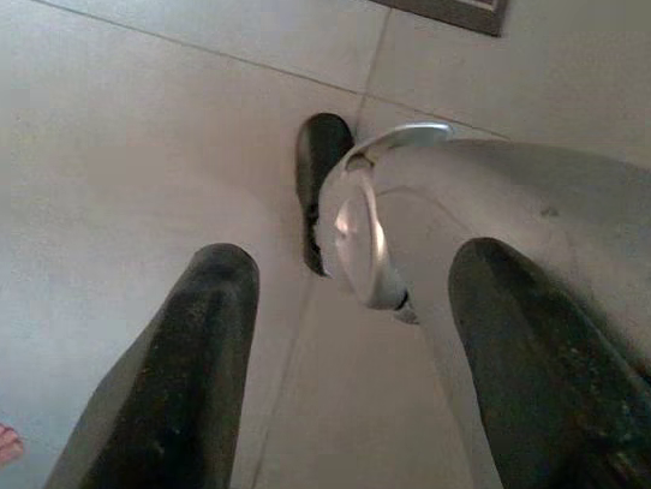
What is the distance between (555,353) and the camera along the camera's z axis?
0.064 meters

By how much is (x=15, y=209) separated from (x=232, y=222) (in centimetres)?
25.1

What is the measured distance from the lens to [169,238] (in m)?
0.584

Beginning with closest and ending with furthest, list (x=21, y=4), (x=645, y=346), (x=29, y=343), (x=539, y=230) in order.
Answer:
(x=645, y=346) → (x=539, y=230) → (x=21, y=4) → (x=29, y=343)

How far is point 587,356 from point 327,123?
52.2 cm

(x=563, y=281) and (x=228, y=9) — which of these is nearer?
(x=563, y=281)

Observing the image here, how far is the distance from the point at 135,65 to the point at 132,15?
0.170 feet

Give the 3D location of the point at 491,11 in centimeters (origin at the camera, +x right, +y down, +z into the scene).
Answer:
(18.9, -26.5, 55.3)

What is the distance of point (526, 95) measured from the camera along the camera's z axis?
57.8 cm

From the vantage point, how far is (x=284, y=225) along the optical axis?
592 millimetres

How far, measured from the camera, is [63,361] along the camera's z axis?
1.989 ft

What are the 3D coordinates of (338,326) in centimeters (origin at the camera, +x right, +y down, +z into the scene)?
(1.6, 10.3, 62.3)

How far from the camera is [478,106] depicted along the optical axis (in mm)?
578

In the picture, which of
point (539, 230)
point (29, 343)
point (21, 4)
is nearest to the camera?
point (539, 230)

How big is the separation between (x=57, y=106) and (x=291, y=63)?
0.873 feet

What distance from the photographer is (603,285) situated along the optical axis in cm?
8.5

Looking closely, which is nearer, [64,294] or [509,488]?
[509,488]

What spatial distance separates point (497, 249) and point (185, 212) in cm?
53.0

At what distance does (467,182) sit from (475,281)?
0.067m

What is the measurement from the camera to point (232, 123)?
56.1 cm

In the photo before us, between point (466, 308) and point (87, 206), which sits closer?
point (466, 308)

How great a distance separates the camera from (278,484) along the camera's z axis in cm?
66.4

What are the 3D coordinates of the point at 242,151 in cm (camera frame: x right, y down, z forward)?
(-9.8, -10.8, 56.9)
